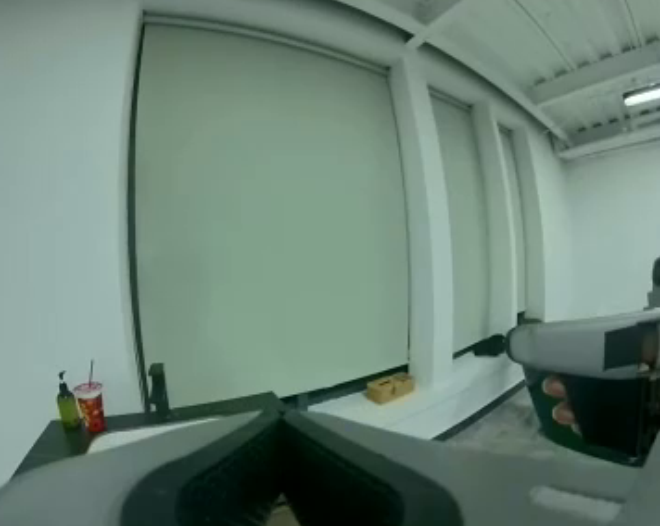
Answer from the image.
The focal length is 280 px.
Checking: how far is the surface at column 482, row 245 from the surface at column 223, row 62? 2.2 m
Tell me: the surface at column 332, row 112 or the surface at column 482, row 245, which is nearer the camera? the surface at column 332, row 112
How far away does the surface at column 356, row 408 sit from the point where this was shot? 1.4 m
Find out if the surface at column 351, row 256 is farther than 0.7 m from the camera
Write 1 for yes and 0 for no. 1
